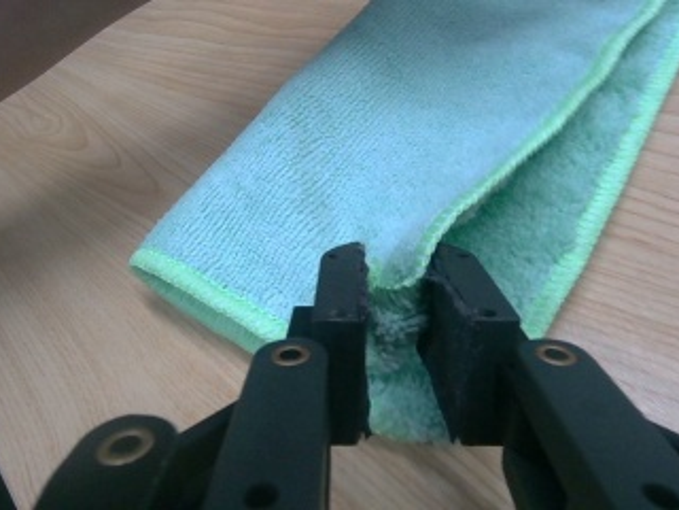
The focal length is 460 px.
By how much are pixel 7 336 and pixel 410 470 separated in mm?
158

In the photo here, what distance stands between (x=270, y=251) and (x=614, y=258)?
9.7 centimetres

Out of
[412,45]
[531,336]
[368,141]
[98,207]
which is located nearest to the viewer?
[531,336]

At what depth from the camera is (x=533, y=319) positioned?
0.327 ft

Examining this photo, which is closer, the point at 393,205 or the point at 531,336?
the point at 531,336

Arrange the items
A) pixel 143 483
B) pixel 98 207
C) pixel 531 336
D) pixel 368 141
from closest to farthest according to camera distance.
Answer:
pixel 143 483, pixel 531 336, pixel 368 141, pixel 98 207

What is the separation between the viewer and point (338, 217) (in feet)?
0.470

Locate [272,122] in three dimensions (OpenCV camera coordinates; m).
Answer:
(-0.025, -0.050, 0.173)

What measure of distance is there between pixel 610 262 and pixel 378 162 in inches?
3.04

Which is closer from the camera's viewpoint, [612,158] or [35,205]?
[612,158]

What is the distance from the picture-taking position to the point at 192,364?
14.2 cm

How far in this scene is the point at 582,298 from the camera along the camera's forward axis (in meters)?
0.117

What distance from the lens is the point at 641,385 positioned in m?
0.101

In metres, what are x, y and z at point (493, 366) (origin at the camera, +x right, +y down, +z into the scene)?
(0.025, 0.018, 0.073)

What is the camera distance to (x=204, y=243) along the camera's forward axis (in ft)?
0.487

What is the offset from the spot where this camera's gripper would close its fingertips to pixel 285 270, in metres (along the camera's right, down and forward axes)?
(-0.028, -0.004, 0.022)

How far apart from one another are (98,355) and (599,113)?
18.3 cm

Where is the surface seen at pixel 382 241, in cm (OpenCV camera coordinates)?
(1.2, -0.4, 12.4)

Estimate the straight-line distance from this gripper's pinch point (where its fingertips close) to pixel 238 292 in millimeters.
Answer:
46

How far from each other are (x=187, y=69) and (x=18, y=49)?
0.116 m

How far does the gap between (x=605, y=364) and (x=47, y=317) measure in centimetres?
18.5

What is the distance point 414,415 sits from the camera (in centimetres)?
9.4

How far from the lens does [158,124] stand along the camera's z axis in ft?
0.789

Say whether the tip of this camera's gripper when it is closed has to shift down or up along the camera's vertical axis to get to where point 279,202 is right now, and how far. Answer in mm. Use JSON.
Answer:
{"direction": "up", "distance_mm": 26}

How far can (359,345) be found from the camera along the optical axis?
0.246 feet

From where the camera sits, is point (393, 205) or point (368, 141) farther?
point (368, 141)

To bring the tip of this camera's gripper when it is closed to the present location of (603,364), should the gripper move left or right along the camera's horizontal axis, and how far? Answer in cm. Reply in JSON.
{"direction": "right", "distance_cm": 5.0}
